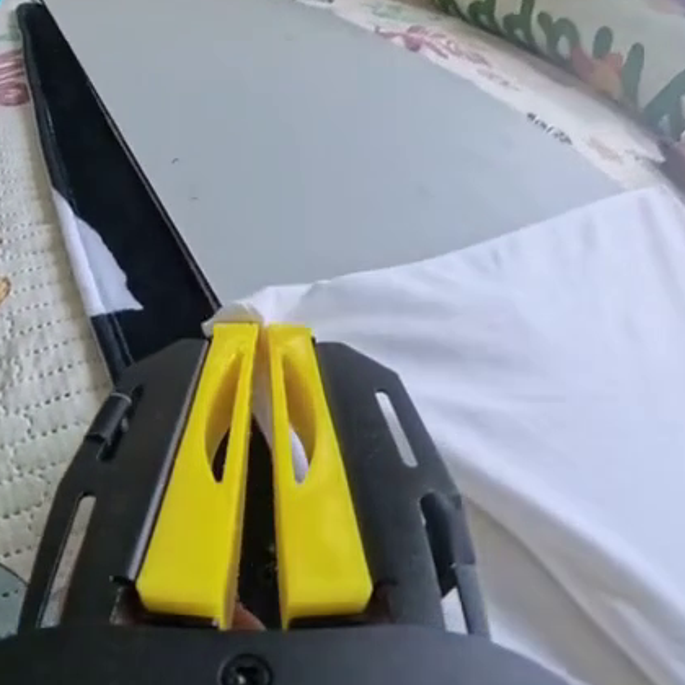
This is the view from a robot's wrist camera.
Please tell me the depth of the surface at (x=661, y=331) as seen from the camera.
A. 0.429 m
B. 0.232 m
A
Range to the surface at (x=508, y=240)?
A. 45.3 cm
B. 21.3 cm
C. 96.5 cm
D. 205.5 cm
A
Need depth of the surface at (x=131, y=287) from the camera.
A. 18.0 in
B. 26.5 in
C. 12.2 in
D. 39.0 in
C
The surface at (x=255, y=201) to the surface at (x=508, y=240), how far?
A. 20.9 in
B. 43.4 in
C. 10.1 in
C
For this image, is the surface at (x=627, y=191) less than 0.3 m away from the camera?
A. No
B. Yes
A
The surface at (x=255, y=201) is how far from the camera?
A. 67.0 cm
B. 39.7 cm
B
